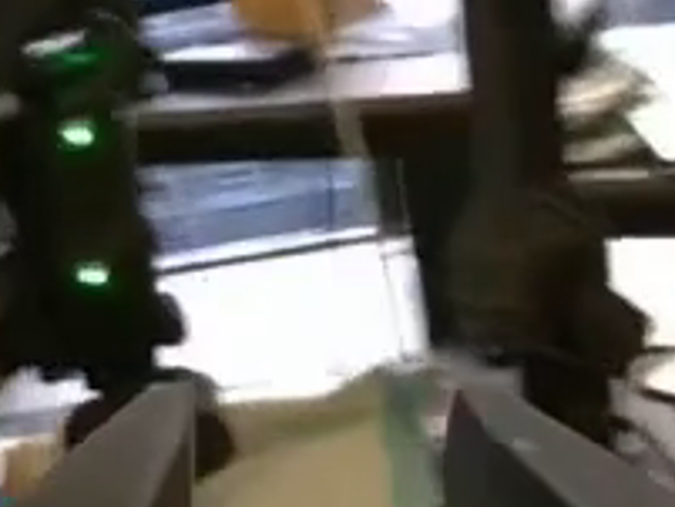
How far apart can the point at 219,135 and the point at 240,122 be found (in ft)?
0.10

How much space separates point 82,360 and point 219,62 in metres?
0.69

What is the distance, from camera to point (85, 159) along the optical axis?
1.324 feet

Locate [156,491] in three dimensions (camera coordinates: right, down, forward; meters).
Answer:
(-0.013, 0.017, 0.078)

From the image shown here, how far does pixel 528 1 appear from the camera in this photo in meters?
0.53

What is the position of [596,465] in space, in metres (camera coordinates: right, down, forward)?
(0.020, 0.016, 0.086)

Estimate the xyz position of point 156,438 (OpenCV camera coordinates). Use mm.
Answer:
(-15, 15, 89)

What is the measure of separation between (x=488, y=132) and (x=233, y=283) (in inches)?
100.19

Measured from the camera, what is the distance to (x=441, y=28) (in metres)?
1.19

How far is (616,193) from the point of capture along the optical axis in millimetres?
904

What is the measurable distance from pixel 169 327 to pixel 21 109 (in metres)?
0.11

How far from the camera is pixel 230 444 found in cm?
51.4

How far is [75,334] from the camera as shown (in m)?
0.43

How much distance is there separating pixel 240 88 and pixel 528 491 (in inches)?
39.42

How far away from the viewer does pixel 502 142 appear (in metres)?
0.56

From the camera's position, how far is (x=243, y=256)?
321.2cm

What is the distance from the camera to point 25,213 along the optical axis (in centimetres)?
40.7
